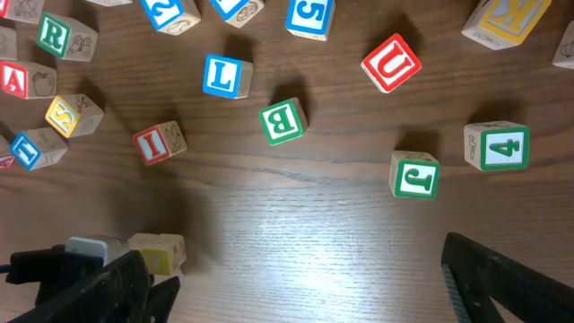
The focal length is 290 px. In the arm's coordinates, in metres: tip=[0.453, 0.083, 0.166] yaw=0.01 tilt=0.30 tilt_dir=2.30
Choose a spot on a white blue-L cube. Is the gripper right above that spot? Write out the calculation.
White blue-L cube: at (226, 75)
Where the gripper would land: (323, 160)
Error right in the image ≈ -0.075 m
Error up in the image ≈ 0.072 m
Image right, in the arm's axes = (cos(yaw), sin(yaw)) = (cos(0.01), sin(0.01)) = (1.000, 0.010)
Image up, in the arm's axes = (-sin(yaw), cos(yaw)) = (-0.010, 1.000)
Move = error right * image right + error up * image up = -0.075 * (1.000, 0.010) + 0.072 * (-0.010, 1.000) = (-0.076, 0.071) m
New position = tip + move = (0.453, 0.083) + (-0.076, 0.071) = (0.377, 0.154) m
Length of the move = sqrt((-0.076)^2 + 0.071^2) = 0.104 m
Lined up (within 0.02 m)? 0.104 >= 0.02, so no
